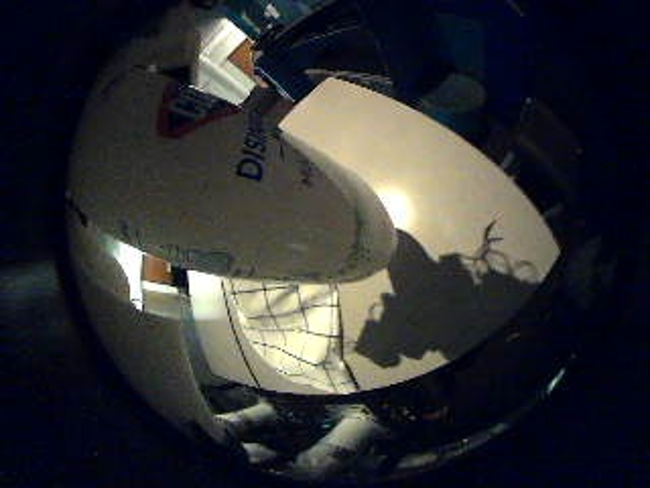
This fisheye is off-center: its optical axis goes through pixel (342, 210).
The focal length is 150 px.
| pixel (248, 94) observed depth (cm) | 373 |
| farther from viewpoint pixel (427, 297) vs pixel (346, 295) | pixel (346, 295) |
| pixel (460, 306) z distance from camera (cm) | 15 |
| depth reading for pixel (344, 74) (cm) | 109 |
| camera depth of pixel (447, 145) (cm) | 22 |
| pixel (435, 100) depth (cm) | 74 |
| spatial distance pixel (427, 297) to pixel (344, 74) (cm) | 157 |
